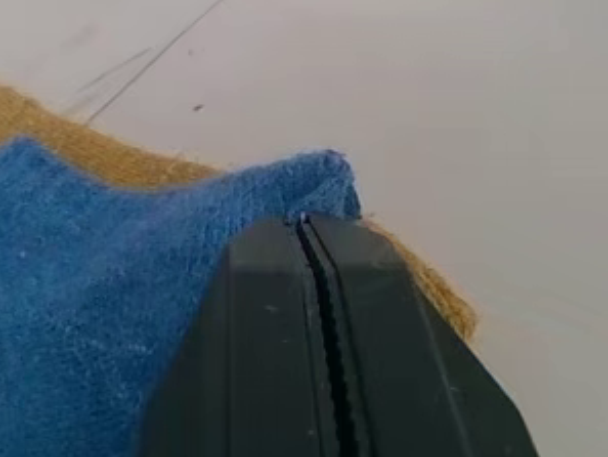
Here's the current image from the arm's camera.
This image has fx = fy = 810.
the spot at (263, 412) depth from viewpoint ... 6 cm
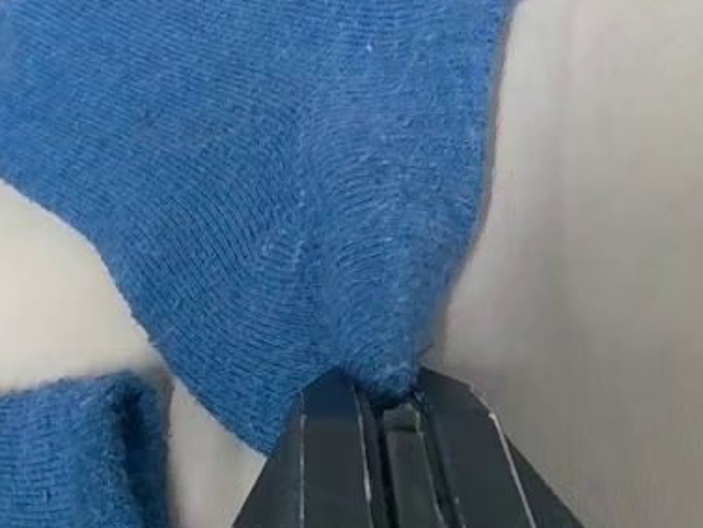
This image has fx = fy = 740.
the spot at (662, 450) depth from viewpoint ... 8 cm
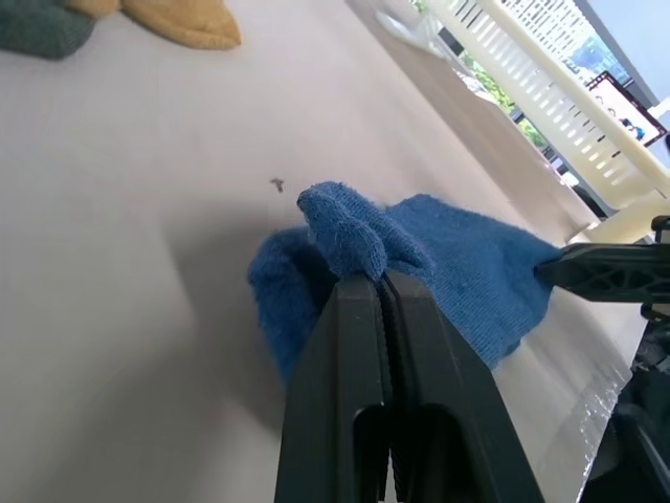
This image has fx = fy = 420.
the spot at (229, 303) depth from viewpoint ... 12 cm
